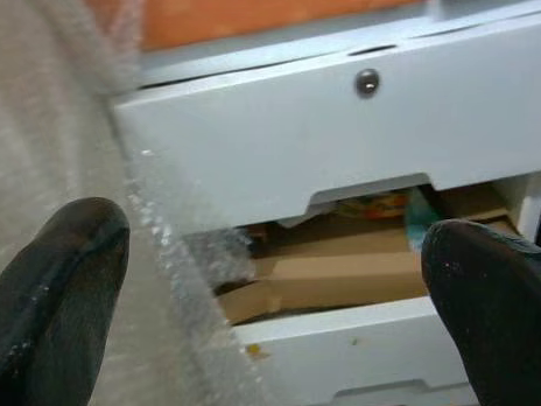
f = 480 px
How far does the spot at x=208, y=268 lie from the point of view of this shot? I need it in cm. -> The depth is 42.3 centimetres.
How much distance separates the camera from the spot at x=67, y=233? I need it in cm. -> Roughly 7.6 centimetres from the viewpoint.
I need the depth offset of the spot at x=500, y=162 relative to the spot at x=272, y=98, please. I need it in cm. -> Estimated 6.4 centimetres.
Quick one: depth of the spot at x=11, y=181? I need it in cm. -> 17.1 centimetres.
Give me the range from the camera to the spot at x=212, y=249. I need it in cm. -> I'd say 41.9 centimetres.
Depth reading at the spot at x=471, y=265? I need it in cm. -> 8.7 centimetres, roughly.
